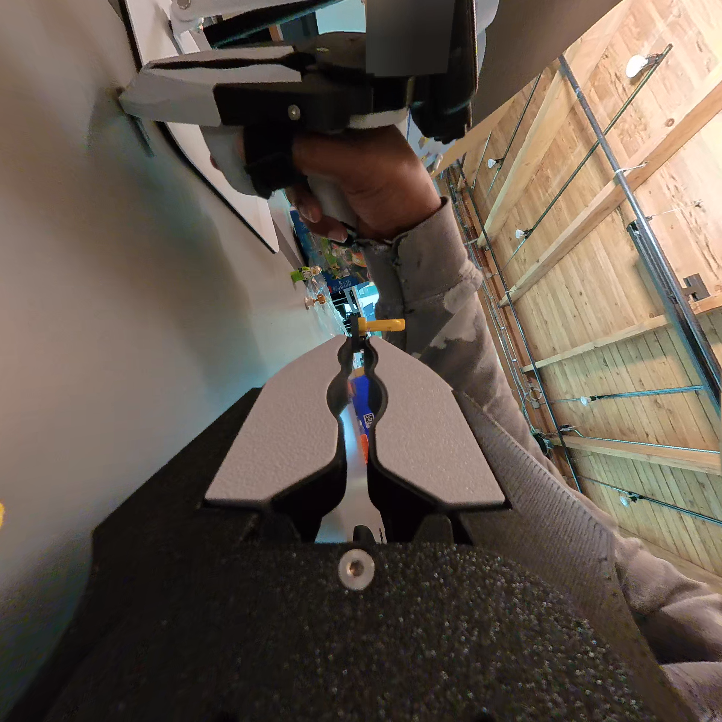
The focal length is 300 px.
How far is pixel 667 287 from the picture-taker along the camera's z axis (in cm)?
226.9

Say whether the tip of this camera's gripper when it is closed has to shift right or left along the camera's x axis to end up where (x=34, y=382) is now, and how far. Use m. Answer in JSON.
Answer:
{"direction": "left", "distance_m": 0.087}

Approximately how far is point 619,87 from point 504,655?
418.5cm

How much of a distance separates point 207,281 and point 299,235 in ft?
1.378

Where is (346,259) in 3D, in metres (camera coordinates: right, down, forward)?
(-0.031, -0.211, 0.632)

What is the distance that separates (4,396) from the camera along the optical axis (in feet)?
0.245

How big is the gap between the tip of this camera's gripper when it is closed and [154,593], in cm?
11.0

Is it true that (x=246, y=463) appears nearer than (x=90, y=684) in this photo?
No

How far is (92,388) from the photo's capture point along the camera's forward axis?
0.320 feet

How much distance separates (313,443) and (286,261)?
418 millimetres

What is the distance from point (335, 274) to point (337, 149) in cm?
49.8

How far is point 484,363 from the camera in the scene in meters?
0.262

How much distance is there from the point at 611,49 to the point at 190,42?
4.071 metres

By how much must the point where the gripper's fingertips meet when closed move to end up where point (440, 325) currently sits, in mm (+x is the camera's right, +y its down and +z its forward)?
(62, -18, 89)

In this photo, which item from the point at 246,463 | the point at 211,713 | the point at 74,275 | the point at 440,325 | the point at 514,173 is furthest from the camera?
the point at 514,173

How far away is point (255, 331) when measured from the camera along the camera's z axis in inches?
9.86

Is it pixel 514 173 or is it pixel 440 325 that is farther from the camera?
pixel 514 173

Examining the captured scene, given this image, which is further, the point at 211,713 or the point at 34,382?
the point at 34,382

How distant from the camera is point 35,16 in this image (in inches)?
4.51

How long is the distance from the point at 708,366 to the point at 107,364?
126.61 inches

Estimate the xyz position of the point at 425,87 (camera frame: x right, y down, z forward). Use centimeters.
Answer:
(3.3, -14.1, 15.6)

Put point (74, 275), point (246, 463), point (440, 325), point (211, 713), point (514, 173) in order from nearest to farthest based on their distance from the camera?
point (211, 713), point (246, 463), point (74, 275), point (440, 325), point (514, 173)

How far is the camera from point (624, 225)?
9.653 feet

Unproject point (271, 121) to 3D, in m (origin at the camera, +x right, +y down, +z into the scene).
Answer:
(-0.043, -0.114, 0.145)

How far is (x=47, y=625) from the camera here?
0.071 m

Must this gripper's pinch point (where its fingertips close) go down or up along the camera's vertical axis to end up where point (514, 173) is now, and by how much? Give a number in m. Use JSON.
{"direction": "up", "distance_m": 2.434}

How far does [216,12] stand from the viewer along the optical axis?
221mm
